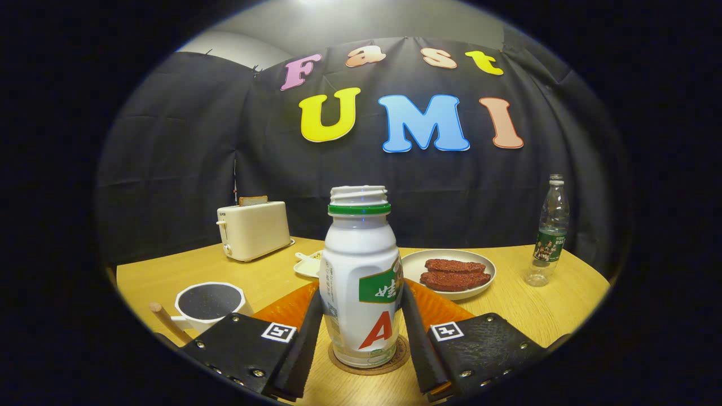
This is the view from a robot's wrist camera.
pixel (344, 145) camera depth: 0.699 m.
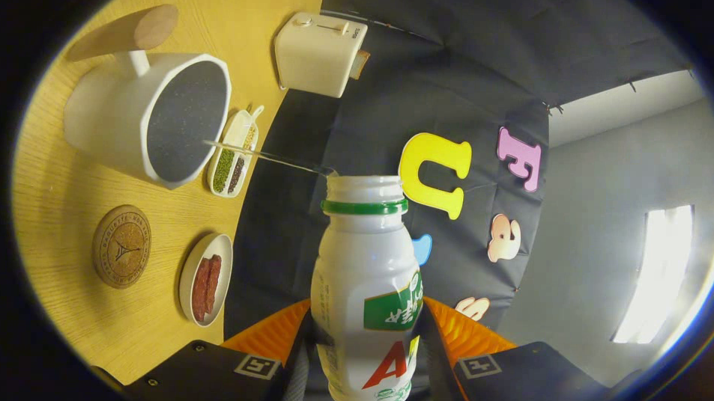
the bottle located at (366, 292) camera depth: 0.095 m.
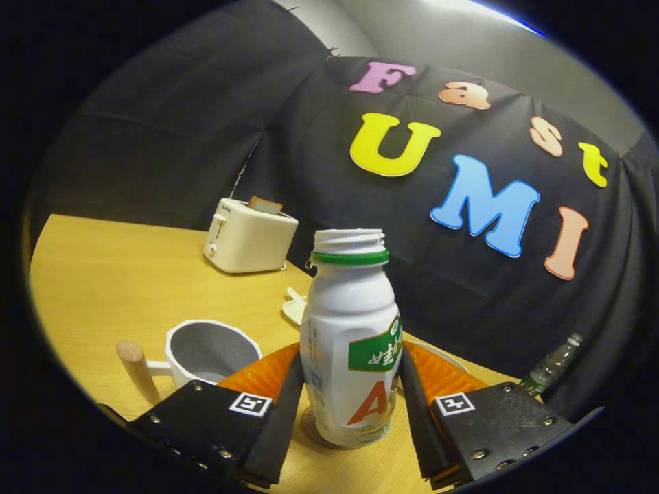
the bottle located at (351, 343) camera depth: 0.093 m.
